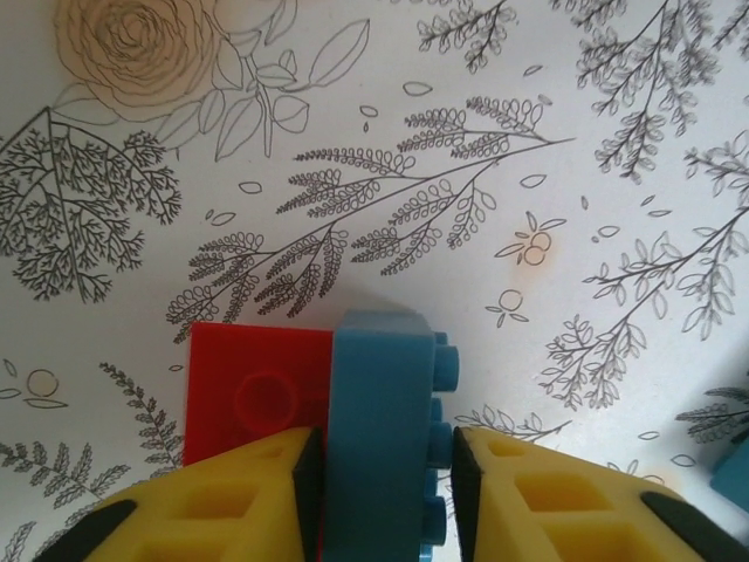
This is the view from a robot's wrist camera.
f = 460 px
> Hit the red brick located at (252, 392) from its right side, as seen in the image: would it move toward the picture's middle?
no
> Reading this image like a line of Arabic text, which would you reach first, the red brick located at (252, 392) or the blue brick located at (382, 388)?
the blue brick
